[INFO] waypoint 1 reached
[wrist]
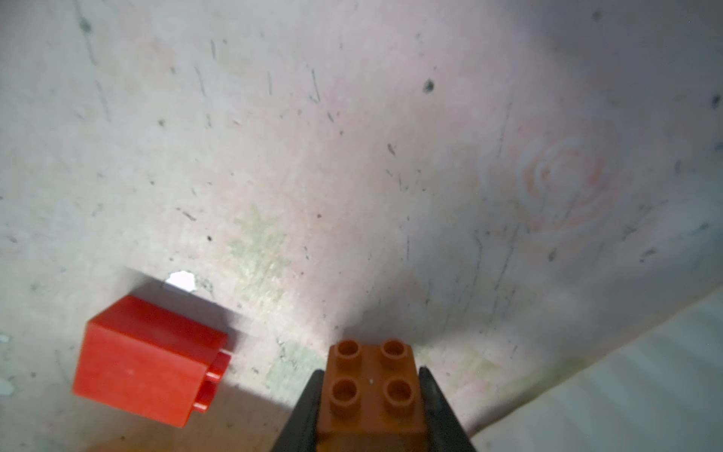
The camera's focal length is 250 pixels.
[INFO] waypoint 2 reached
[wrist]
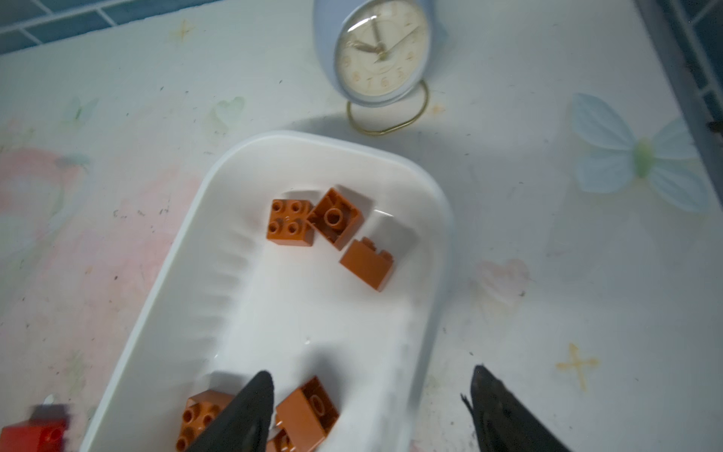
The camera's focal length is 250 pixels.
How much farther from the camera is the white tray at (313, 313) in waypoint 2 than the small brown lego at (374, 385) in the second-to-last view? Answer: 11.8 cm
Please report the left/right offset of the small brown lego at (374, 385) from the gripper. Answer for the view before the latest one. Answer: Right by 0.3 cm
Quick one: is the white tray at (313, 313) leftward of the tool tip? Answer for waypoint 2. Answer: Yes
